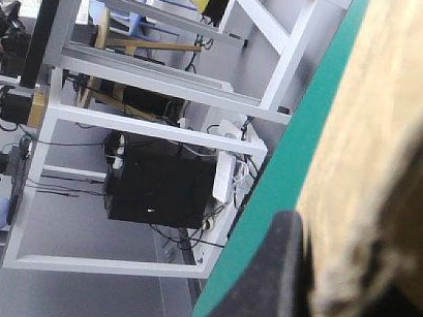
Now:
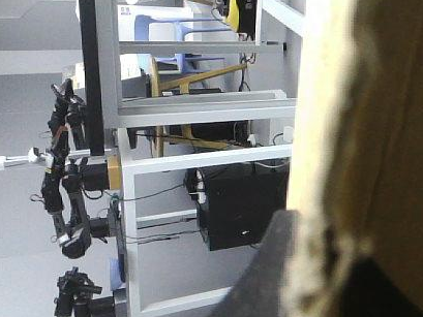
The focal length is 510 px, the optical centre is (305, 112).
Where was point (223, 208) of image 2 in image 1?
[136, 180]
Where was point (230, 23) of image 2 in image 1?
[197, 3]
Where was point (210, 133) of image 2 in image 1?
[142, 102]
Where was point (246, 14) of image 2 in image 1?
[217, 0]
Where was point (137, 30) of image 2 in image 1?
out of view
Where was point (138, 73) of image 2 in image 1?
[84, 21]
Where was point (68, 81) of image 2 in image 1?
[16, 4]
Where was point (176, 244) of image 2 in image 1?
[73, 202]
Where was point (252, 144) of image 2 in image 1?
[183, 126]
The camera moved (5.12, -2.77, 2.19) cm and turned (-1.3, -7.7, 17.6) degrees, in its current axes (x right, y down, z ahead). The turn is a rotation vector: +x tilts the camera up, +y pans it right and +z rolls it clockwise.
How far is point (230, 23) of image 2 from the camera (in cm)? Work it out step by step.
In image 1: (197, 3)
Lens distortion: small
With the camera's turn undone = (197, 3) rotated by (1.3, 7.7, -17.6) degrees = (237, 20)
Parallax in x = 237 - 230 = 7 px, too small to triangulate
Depth by eye: about 352.7 cm
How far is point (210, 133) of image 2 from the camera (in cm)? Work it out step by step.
In image 1: (142, 102)
Lens distortion: small
With the camera's turn undone = (142, 102) rotated by (1.3, 7.7, -17.6) degrees = (217, 129)
Parallax in x = 217 - 210 = 7 px, too small to triangulate
Depth by eye: about 361.5 cm
